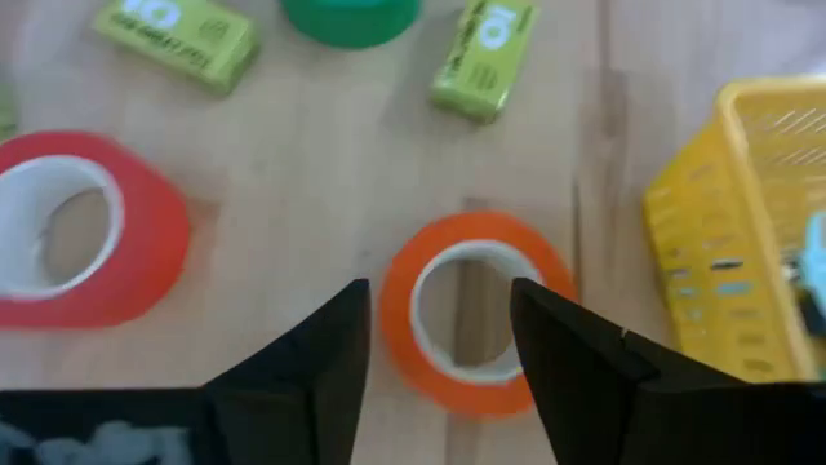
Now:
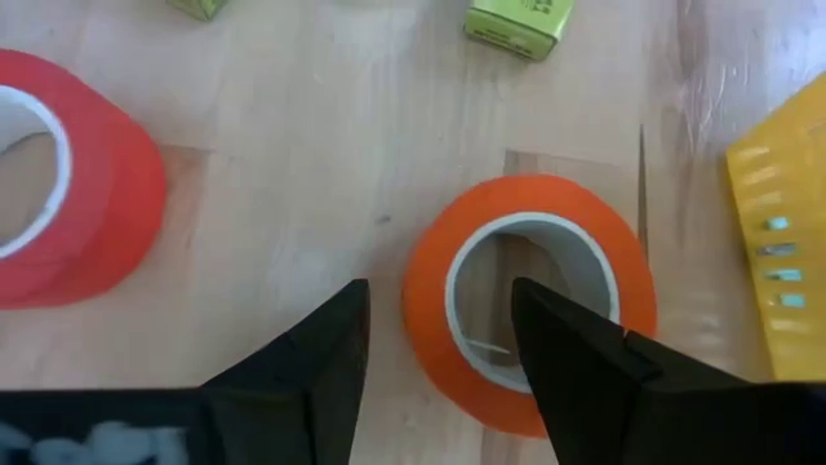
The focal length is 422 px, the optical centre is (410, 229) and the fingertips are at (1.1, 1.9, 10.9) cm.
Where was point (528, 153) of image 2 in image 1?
[480, 198]
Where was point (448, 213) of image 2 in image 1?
[414, 242]
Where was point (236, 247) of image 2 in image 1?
[245, 279]
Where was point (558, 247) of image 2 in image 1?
[505, 270]
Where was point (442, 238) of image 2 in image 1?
[408, 262]
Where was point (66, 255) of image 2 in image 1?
[116, 284]
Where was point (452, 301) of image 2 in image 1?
[417, 314]
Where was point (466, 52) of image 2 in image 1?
[431, 117]
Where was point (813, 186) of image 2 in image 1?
[696, 222]
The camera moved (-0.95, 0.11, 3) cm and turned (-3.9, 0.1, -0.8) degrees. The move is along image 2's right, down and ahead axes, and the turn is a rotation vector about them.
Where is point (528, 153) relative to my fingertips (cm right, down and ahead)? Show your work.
Same point in image 1: (480, 198)
Lens distortion: small
With the camera's turn undone = (480, 198) rotated by (3.9, -0.1, 0.8) degrees = (480, 170)
Parallax in x = 480 − 528 = -48 px
Pixels from centre = 480 − 410 = 70 px
Depth = (focal length × move right − pixels from centre × move ahead) / parallax = (422 × (-0.95) − 70 × 3) / (-48) = (-400.9 − 210) / (-48) = -610.9 / (-48) = 12.7 cm
Right of the camera = (x − centre x) × depth / focal length = (528 − 410) × 12.7 / 422 = 3.6 cm
Down from the camera = (y − centre y) × depth / focal length = (153 − 229) × 12.7 / 422 = -2.3 cm
From the fingertips = (right, down, depth) − fingertips = (3.6, -2.3, 12.7) − (1.1, 1.9, 10.9) = (2.5, -4.2, 1.8) cm
Would closing now pinch that exact spot? no
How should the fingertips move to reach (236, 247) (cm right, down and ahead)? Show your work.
Same point in image 1: (245, 279)
Lens distortion: small
With the camera's turn undone = (245, 279) rotated by (3.9, -0.1, 0.8) degrees = (245, 248)
Parallax in x = 245 − 236 = 9 px, too small to triangulate
Depth by eye ≈ 12.0 cm
Right of the camera = (x − centre x) × depth / focal length = (236 − 410) × 12.0 / 422 = -4.9 cm
Down from the camera = (y − centre y) × depth / focal length = (247 − 229) × 12.0 / 422 = 0.5 cm
From the fingertips = (right, down, depth) − fingertips = (-4.9, 0.5, 12.0) − (1.1, 1.9, 10.9) = (-6.0, -1.4, 1.1) cm
Would closing now pinch that exact spot? no
